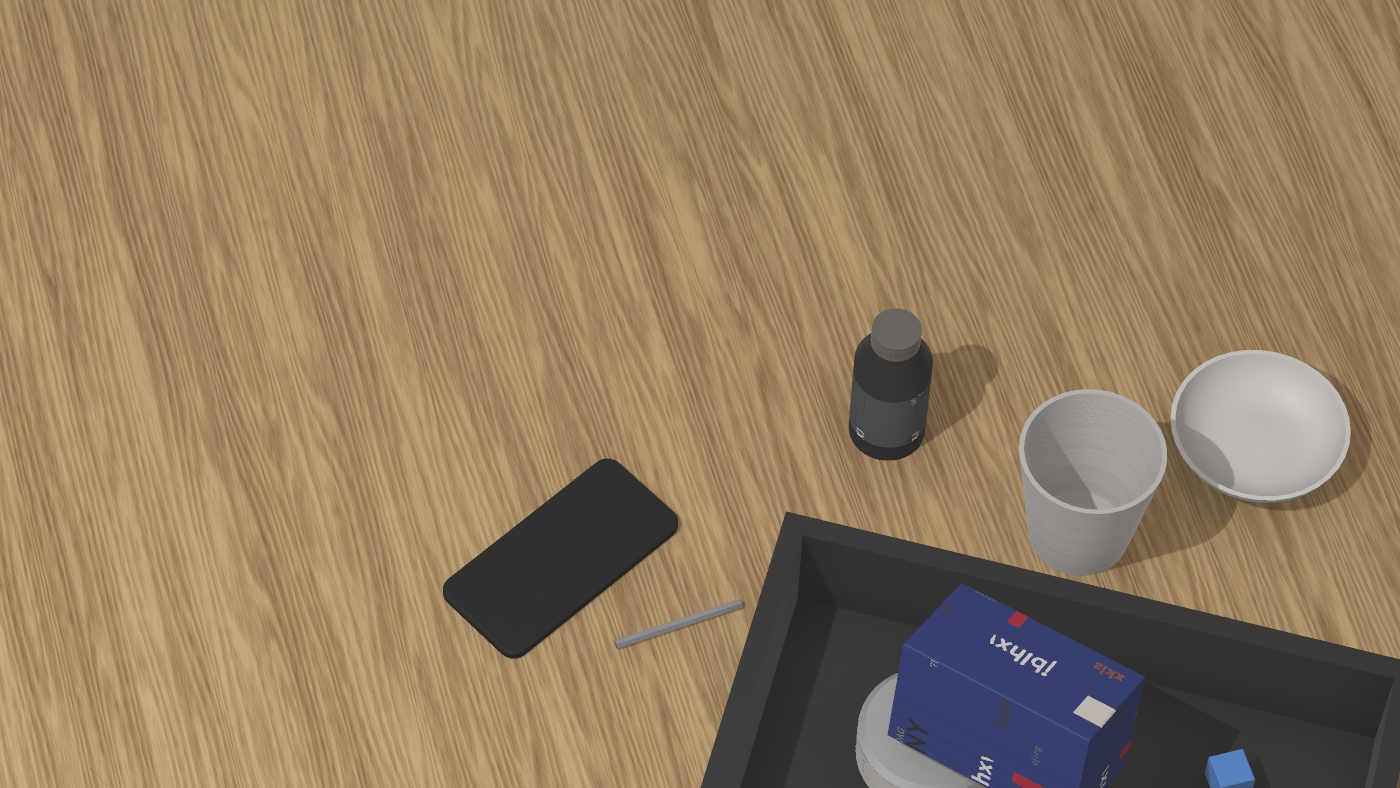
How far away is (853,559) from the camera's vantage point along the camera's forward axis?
93.63 inches

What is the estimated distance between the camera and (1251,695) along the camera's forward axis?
7.816ft

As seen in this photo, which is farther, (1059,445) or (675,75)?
(675,75)

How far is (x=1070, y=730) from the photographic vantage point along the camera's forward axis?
7.324ft

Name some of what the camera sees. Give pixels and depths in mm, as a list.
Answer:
- box (1012,699): 2246 mm

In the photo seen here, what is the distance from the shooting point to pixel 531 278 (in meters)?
2.562

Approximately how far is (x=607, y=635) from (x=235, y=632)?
0.732 feet

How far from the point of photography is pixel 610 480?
8.101 feet

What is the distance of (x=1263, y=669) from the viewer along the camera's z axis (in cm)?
235.5

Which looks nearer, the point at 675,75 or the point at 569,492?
the point at 569,492

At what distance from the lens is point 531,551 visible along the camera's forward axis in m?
2.440

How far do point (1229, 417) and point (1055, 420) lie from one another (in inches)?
5.72

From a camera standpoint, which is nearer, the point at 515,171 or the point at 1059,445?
the point at 1059,445

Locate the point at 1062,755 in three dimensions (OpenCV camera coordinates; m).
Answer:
(0.202, 0.202, 2.246)

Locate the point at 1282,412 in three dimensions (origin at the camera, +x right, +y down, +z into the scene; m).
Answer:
(0.363, 0.012, 2.510)

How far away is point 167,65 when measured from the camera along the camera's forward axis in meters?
2.652

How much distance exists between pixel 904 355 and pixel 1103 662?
245 millimetres

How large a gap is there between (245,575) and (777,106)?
487 mm
